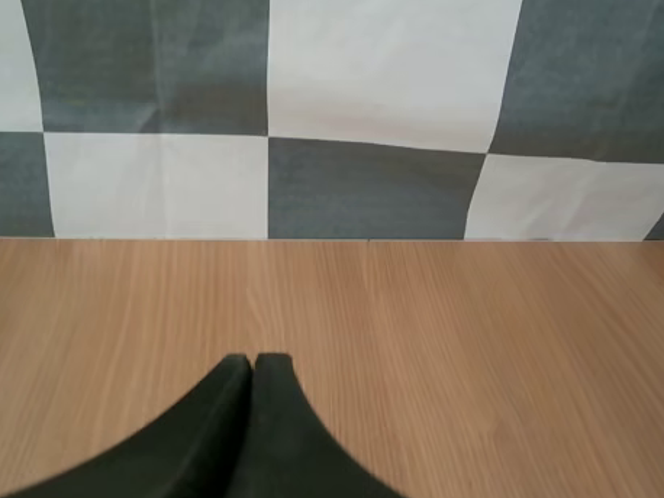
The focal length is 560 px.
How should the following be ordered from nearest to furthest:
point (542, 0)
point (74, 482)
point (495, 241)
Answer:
point (74, 482) → point (542, 0) → point (495, 241)

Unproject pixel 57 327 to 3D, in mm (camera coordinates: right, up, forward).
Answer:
(-171, -49, 347)

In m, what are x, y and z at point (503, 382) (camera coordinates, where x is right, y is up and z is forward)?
(0.105, -0.082, 0.350)

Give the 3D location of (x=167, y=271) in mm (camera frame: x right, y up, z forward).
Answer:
(-116, -16, 395)

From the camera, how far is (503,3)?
13.62 inches

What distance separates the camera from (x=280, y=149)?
405mm

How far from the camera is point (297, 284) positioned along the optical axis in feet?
1.307

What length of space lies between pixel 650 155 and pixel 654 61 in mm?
73

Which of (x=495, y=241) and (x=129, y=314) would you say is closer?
(x=129, y=314)

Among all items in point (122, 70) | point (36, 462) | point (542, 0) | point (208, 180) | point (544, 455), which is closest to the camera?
point (36, 462)

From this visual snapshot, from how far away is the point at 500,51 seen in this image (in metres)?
0.362

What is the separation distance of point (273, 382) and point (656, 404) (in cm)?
32.9

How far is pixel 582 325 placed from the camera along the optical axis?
39.4cm

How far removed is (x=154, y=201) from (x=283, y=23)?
16.0 centimetres

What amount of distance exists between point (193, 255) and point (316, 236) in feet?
0.311

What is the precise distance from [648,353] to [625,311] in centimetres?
3.8

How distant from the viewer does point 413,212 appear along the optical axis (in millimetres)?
439

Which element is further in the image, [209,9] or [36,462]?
[209,9]

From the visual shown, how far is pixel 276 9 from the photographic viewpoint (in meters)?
0.349

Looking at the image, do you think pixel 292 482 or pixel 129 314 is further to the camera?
pixel 129 314

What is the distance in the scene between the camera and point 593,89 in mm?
374

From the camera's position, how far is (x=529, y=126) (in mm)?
391

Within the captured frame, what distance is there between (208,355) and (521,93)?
0.877 feet
